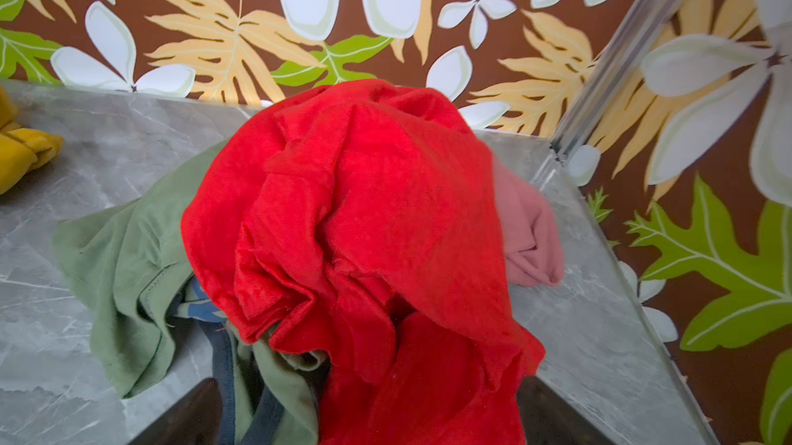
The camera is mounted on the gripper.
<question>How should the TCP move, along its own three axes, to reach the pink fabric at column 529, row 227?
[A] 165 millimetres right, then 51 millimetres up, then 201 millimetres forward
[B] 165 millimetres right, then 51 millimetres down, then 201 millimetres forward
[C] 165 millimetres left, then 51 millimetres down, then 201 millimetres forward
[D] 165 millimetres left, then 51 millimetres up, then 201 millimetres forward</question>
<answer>B</answer>
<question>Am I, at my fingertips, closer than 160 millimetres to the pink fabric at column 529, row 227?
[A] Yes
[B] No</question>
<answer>B</answer>
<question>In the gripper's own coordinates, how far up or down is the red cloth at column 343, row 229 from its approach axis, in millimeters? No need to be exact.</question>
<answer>10 millimetres up</answer>
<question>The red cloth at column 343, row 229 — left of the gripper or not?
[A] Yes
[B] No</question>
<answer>A</answer>
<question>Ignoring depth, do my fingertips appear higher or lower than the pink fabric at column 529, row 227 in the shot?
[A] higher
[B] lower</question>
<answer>B</answer>
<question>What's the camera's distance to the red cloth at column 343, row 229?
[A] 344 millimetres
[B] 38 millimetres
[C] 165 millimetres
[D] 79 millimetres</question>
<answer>C</answer>
